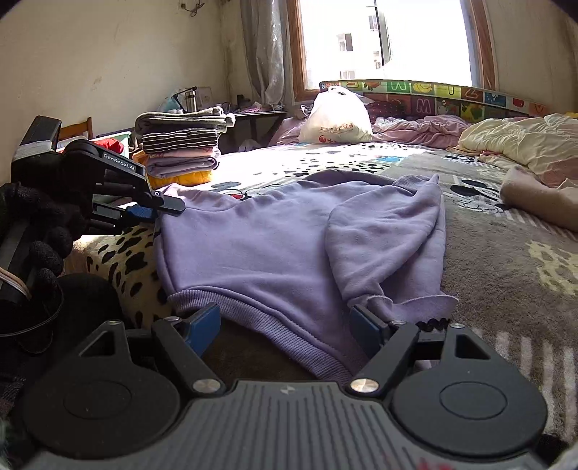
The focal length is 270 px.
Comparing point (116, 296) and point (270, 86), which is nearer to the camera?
point (116, 296)

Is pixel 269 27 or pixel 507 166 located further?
pixel 269 27

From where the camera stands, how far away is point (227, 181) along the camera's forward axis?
0.63 metres

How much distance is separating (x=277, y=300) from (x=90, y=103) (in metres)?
2.08

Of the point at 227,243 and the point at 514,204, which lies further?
the point at 514,204

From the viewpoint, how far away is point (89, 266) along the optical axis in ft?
1.15

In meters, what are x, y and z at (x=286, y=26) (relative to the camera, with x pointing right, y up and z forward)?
(0.011, 1.851, 1.730)

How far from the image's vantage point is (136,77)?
1561 millimetres

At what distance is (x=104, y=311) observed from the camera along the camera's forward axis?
9.58 inches

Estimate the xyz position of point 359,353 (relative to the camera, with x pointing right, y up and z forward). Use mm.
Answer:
(49, -72, 163)

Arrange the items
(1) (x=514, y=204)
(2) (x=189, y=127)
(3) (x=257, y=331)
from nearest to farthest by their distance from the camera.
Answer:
(3) (x=257, y=331)
(1) (x=514, y=204)
(2) (x=189, y=127)

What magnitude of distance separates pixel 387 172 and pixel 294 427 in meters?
0.67

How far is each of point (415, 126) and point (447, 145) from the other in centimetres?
21.2

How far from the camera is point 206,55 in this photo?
6.560 ft

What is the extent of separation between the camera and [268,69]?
1.88 m

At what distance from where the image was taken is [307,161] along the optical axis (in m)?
0.80

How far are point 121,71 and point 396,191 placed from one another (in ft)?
7.08

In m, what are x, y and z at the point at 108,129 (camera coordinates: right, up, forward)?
(-1.286, 0.839, 1.520)

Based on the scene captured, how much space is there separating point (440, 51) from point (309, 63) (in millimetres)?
1087

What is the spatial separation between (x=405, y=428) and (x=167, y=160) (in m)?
0.69

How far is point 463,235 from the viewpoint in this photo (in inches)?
11.76

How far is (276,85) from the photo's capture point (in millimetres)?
1943

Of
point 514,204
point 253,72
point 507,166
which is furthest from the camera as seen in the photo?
point 253,72
